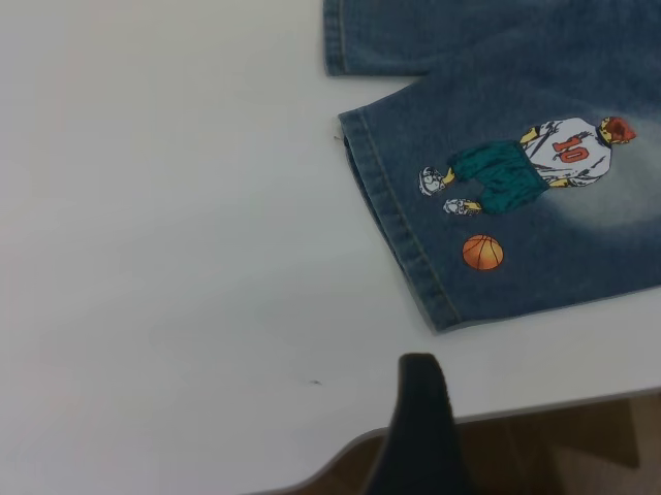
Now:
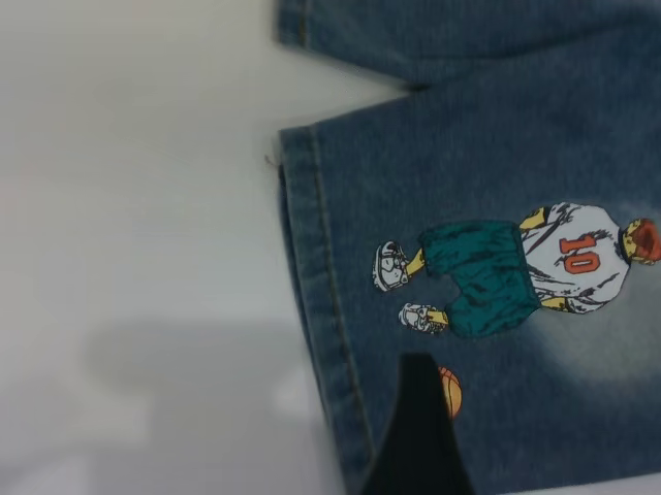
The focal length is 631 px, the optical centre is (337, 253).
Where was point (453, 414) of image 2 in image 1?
[499, 262]
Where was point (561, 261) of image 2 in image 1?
[557, 156]
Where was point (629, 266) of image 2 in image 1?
[611, 149]
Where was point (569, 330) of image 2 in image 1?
[575, 197]
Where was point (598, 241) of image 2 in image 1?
[583, 139]
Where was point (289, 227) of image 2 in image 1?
[357, 172]
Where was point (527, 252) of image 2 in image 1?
[530, 156]
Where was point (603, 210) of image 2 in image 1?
[580, 119]
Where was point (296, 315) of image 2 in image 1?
[371, 221]
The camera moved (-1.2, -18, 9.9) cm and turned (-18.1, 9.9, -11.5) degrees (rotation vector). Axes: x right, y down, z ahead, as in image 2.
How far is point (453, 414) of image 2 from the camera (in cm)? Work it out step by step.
Match in image 1: (499, 262)
Lens distortion: small
Without the rotation = (499, 262) rotated by (18.1, -9.9, 11.5) degrees = (406, 83)
Parallax in y = 83 - 414 = -331 px
Pixels from centre = 83 - 253 = -170 px
Depth = (focal length × move down - pixels from centre × move ahead) / parallax = (631 × (-18) - (-170) × 9.9) / (-331) = (-11358 - (-1683)) / (-331) = -9675 / (-331) = 29.2 cm
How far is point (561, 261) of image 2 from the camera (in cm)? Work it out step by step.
Match in image 1: (557, 156)
Lens distortion: small
Without the rotation = (557, 156) rotated by (18.1, -9.9, 11.5) degrees = (491, -15)
Parallax in y = -15 - 261 = -276 px
Pixels from centre = -15 - 253 = -268 px
Depth = (focal length × move down - pixels from centre × move ahead) / parallax = (631 × (-18) - (-268) × 9.9) / (-276) = (-11358 - (-2653.2)) / (-276) = -8704.8 / (-276) = 31.5 cm
